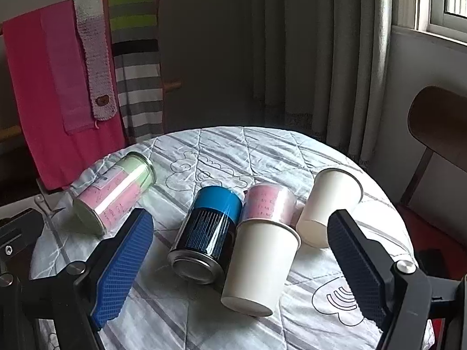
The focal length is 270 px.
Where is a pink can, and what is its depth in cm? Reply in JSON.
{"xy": [267, 201], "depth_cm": 31.4}
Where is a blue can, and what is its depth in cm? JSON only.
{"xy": [203, 245], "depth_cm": 26.1}
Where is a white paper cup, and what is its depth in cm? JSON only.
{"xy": [267, 245], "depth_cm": 25.1}
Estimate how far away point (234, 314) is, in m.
0.239
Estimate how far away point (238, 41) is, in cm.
150.6
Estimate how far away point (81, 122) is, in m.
1.023
